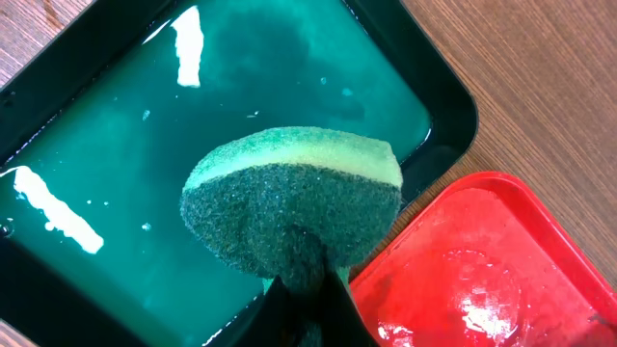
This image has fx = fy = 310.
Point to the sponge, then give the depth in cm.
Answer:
[293, 208], 7.6 cm
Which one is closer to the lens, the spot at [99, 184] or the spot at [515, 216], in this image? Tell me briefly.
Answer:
It's the spot at [99, 184].
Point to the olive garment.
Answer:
I can't find the olive garment in this picture.
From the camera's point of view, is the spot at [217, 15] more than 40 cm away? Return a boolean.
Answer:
False
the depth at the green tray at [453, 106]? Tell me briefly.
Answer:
Its depth is about 19.2 cm.
